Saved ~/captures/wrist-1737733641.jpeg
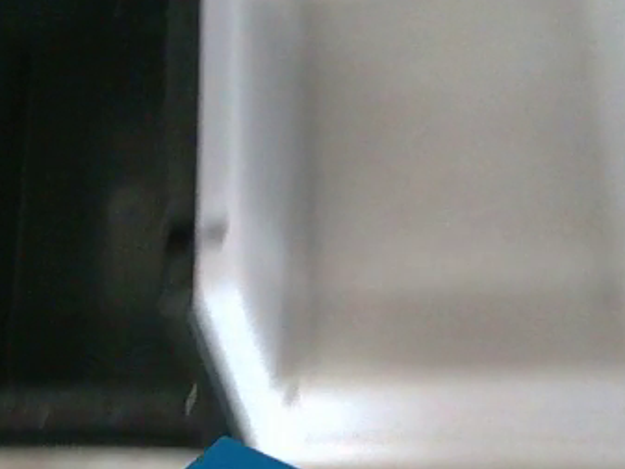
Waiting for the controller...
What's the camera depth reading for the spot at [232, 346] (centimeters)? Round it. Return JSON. {"estimate_cm": 19}
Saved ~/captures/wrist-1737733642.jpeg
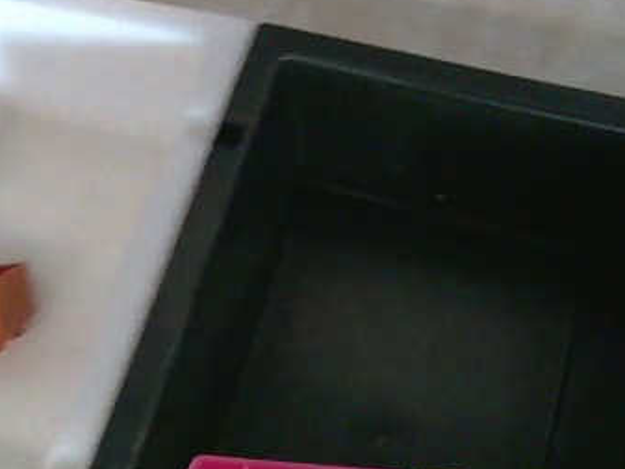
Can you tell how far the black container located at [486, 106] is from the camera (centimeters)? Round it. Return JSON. {"estimate_cm": 18}
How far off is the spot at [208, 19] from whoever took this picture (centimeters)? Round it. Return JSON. {"estimate_cm": 20}
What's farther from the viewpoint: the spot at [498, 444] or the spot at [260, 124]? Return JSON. {"estimate": "spot at [498, 444]"}
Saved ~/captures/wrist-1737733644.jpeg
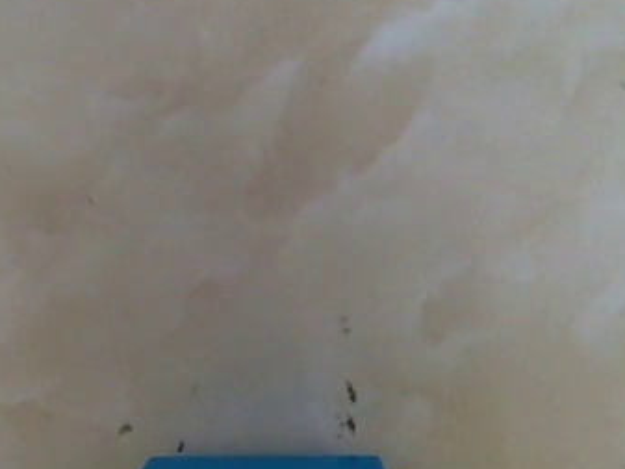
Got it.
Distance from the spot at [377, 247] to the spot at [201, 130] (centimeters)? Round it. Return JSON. {"estimate_cm": 3}
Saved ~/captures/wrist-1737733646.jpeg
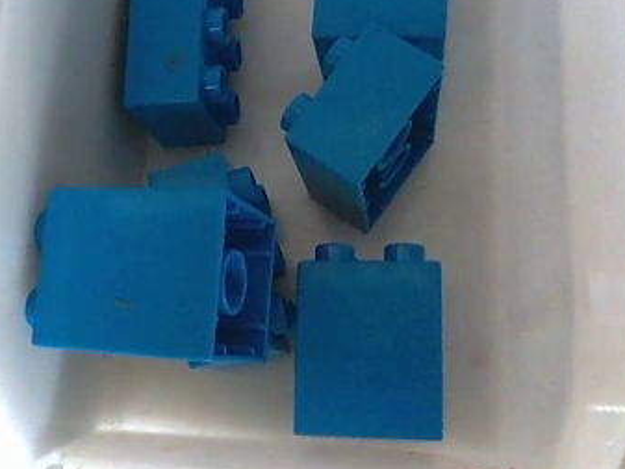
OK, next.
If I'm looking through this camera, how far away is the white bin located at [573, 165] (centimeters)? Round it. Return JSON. {"estimate_cm": 12}
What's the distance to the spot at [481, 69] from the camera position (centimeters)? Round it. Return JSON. {"estimate_cm": 20}
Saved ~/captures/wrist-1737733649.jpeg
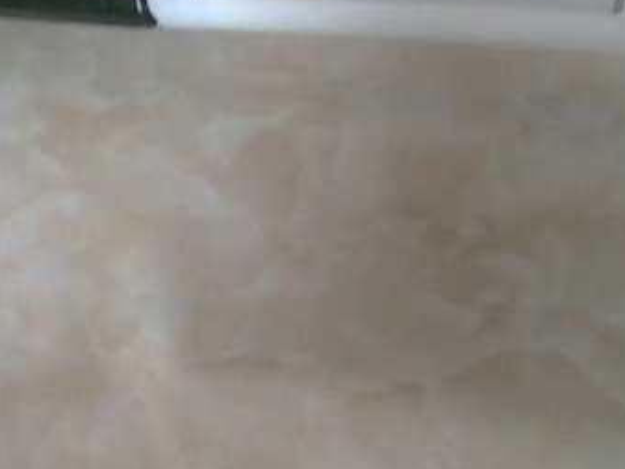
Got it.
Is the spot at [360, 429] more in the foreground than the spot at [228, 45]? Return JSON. {"estimate": true}
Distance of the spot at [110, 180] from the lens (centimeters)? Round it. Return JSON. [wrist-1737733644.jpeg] {"estimate_cm": 10}
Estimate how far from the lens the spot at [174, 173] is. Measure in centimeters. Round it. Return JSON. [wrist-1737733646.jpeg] {"estimate_cm": 17}
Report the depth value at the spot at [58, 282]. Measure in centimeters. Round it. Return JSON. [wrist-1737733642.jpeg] {"estimate_cm": 25}
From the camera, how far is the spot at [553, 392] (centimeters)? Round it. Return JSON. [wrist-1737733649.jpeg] {"estimate_cm": 17}
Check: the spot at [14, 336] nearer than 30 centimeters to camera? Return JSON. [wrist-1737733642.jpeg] {"estimate": true}
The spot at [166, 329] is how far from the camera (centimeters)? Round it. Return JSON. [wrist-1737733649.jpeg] {"estimate_cm": 19}
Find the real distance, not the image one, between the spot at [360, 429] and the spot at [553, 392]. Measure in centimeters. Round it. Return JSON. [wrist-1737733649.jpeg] {"estimate_cm": 5}
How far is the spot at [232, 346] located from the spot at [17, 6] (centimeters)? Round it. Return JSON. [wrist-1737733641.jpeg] {"estimate_cm": 18}
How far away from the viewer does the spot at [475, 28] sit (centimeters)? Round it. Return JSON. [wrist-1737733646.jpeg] {"estimate_cm": 21}
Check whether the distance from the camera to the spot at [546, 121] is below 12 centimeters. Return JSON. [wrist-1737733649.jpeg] {"estimate": false}
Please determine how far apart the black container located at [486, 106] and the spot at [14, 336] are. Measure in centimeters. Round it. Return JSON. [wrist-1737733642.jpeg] {"estimate_cm": 17}
